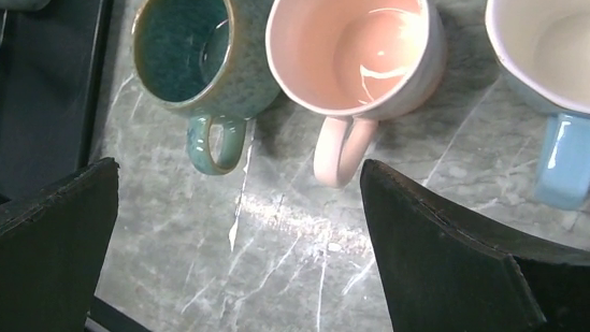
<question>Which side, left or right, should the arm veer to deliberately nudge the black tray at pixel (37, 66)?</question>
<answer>left</answer>
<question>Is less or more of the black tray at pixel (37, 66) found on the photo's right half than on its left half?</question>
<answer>less</answer>
